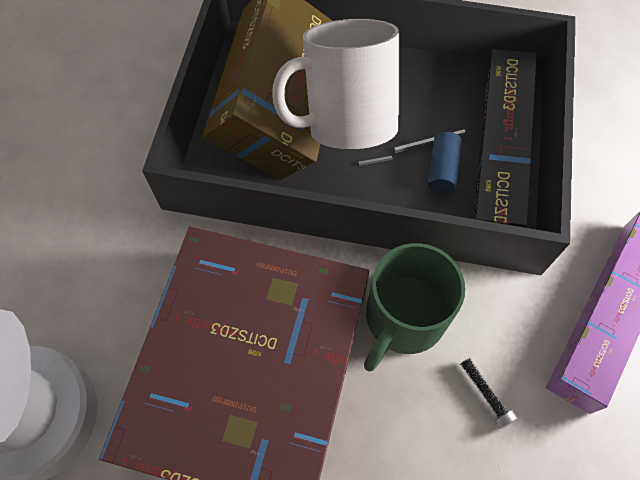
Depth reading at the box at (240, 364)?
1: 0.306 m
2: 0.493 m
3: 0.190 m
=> 2
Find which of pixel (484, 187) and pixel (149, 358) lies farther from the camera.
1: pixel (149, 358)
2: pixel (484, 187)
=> 2
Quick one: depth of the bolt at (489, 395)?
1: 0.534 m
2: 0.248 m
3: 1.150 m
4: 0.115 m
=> 1
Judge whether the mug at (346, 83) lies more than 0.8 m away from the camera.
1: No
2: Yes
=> 1
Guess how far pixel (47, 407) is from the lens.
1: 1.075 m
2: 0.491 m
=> 2
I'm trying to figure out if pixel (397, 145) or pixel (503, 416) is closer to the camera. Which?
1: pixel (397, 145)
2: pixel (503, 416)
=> 2
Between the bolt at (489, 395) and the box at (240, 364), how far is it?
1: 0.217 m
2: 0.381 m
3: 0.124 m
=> 1
